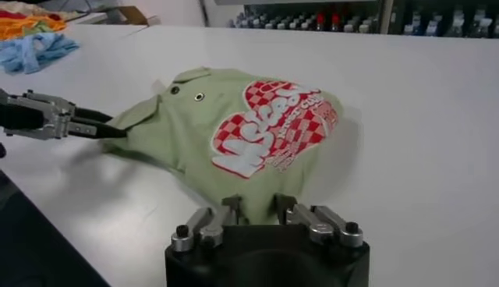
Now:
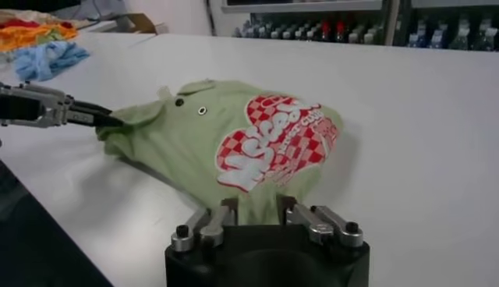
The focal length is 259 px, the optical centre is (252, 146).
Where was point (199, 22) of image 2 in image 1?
[192, 14]
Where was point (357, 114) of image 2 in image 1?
[355, 102]
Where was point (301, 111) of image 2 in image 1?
[300, 95]
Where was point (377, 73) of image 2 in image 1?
[374, 61]
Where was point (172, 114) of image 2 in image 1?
[168, 102]
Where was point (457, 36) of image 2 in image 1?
[451, 26]
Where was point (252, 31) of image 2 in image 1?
[246, 23]
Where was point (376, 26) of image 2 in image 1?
[371, 17]
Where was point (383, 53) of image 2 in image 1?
[378, 41]
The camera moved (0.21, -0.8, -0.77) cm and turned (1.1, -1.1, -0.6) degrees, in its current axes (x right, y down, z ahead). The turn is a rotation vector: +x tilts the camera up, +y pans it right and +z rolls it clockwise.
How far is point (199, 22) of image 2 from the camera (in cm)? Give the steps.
In image 1: (192, 14)
Lens distortion: small
Corrected for the turn = (192, 14) rotated by (-1.1, 1.1, 0.6) degrees = (199, 20)
Parallax in y = 20 - 22 = -2 px, too small to triangulate
Depth: about 243.0 cm
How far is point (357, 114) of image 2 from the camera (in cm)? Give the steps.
In image 1: (355, 102)
Lens distortion: small
Corrected for the turn = (355, 102) rotated by (-1.1, 1.1, 0.6) degrees = (361, 108)
Parallax in y = 108 - 114 = -6 px, too small to triangulate
Depth: about 37.1 cm
